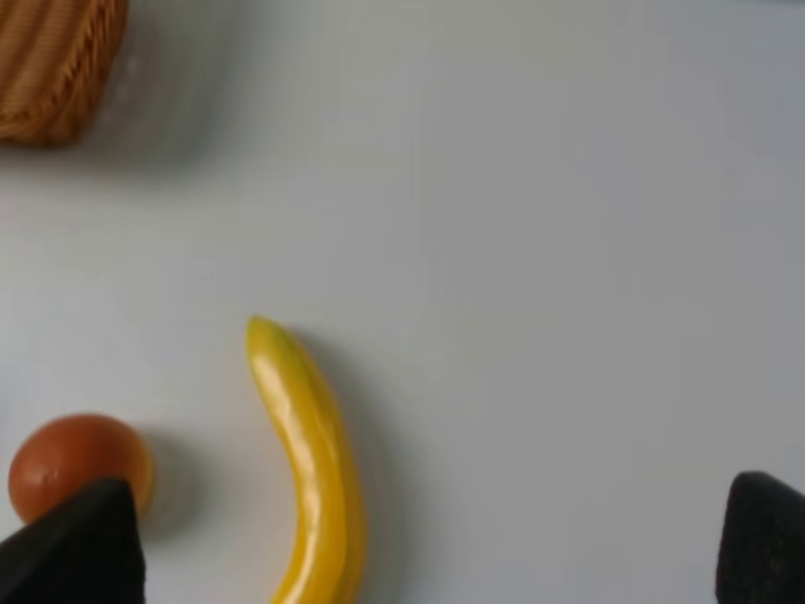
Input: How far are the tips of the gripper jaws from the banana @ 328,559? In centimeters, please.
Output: 26.4 cm
